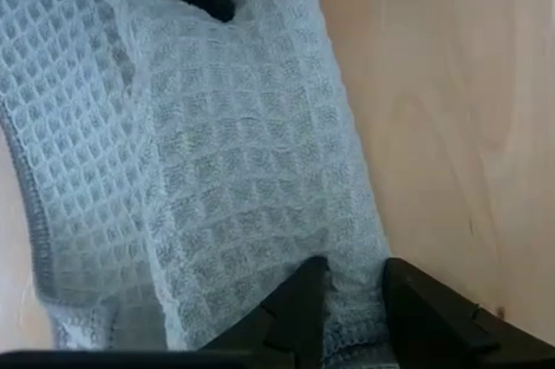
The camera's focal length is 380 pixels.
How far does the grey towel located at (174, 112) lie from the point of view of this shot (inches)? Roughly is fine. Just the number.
4
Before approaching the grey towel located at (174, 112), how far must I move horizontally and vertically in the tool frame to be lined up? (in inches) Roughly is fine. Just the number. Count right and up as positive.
[-2, 2]
